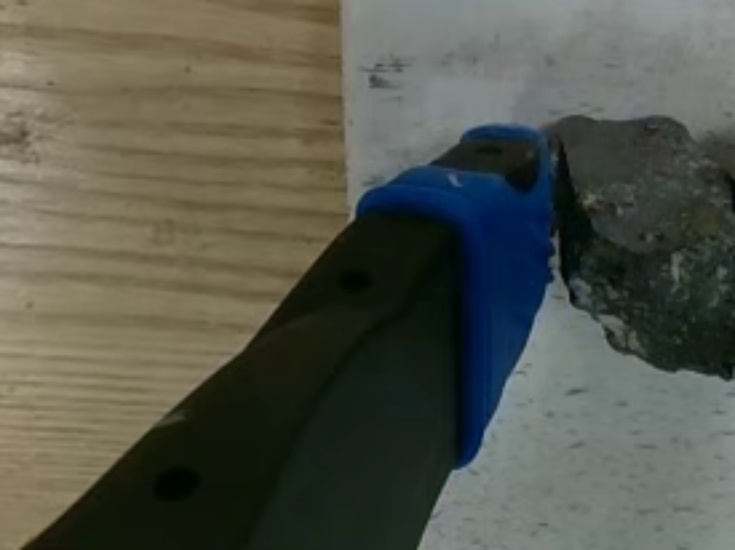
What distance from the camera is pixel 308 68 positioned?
12.7 centimetres

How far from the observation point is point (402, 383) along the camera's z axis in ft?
0.339

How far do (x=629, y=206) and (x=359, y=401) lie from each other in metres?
0.044

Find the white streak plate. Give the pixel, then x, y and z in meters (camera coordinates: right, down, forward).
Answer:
(629,28), at (0.027, -0.026, 0.106)

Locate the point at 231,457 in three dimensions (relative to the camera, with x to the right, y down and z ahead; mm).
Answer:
(-10, 14, 83)

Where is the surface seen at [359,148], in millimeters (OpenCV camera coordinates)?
(-1, -14, 117)

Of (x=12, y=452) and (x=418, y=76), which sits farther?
(x=12, y=452)

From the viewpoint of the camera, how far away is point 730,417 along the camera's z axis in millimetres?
127

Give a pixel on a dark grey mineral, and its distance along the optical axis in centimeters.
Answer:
(645, 236), 11.7 centimeters

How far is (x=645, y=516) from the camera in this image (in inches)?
5.37

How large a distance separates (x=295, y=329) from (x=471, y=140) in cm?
3.0

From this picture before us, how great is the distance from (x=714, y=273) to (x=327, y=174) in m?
0.049

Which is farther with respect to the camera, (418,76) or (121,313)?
(121,313)

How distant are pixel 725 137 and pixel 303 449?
0.059 m

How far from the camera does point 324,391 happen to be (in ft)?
0.290

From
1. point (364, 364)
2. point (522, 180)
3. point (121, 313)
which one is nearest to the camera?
point (364, 364)

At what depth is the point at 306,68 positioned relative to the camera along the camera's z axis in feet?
0.418

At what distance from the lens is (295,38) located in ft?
0.412

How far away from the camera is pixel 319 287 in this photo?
10.4 centimetres
